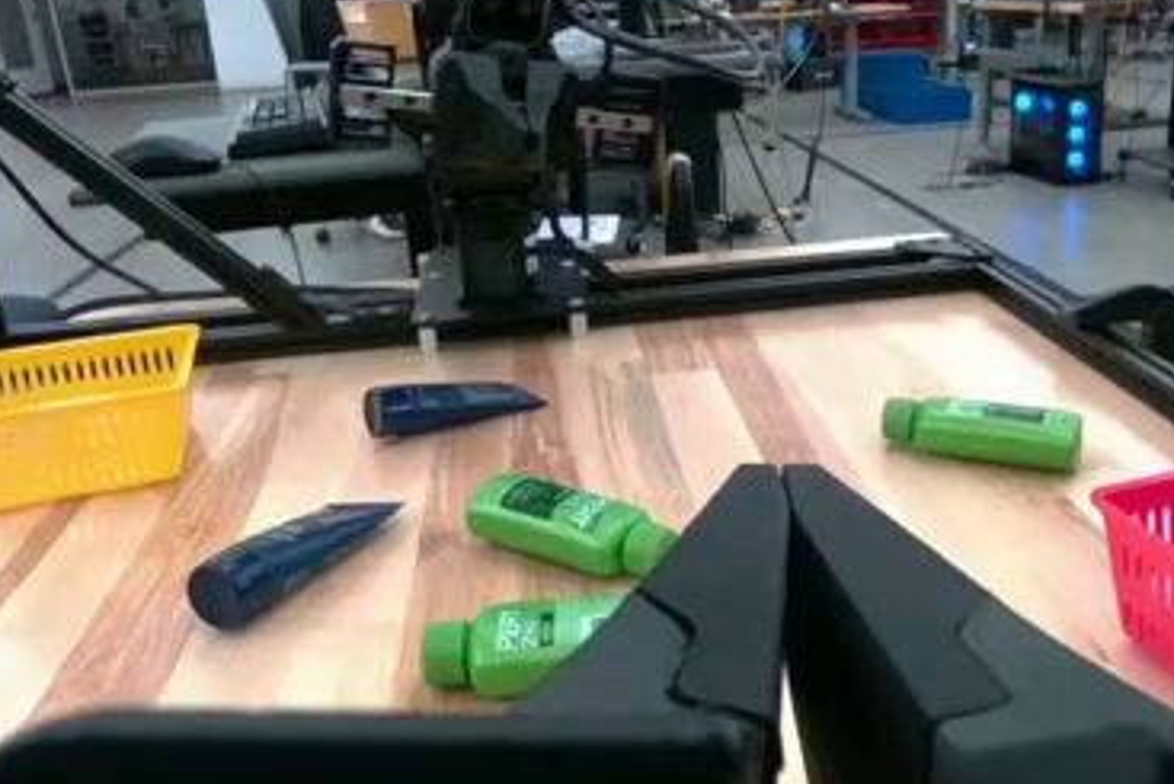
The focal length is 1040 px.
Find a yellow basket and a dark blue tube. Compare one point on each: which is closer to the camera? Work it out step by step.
Yellow basket: at (52, 420), depth ≈ 52.0 cm
Dark blue tube: at (244, 580), depth ≈ 42.7 cm
Depths: 42.7 < 52.0
Closer: dark blue tube
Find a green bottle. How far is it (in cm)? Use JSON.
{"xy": [494, 657], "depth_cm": 37.4}
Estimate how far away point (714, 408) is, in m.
0.622
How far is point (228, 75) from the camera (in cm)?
503.4
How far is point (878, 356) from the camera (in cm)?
68.1
